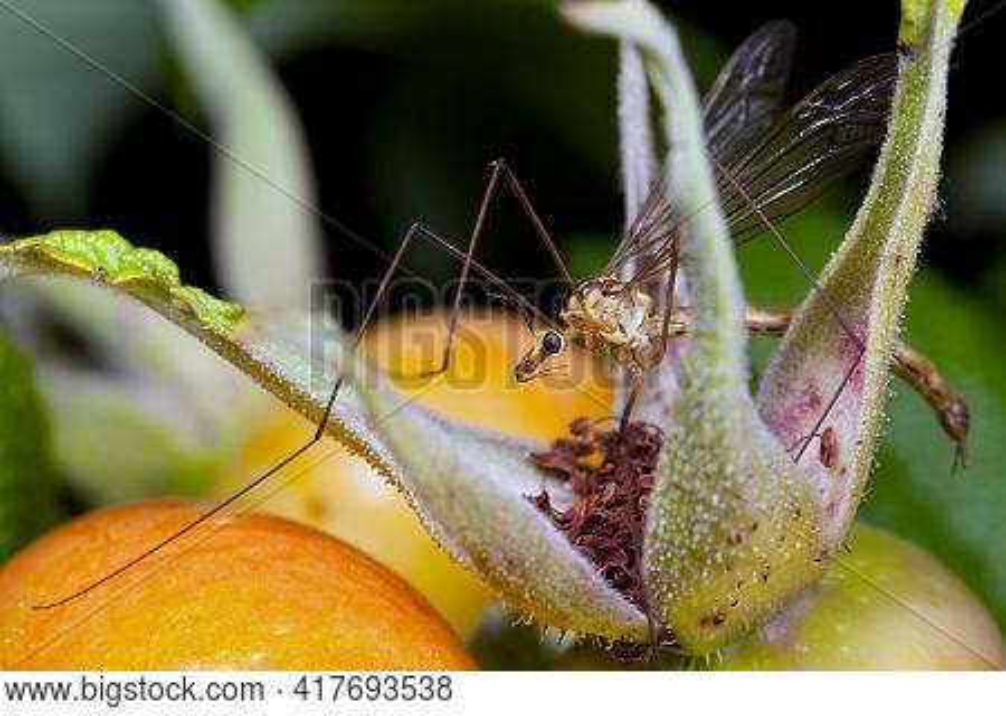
[INFO] depth of the crane fly (inches): 4.4
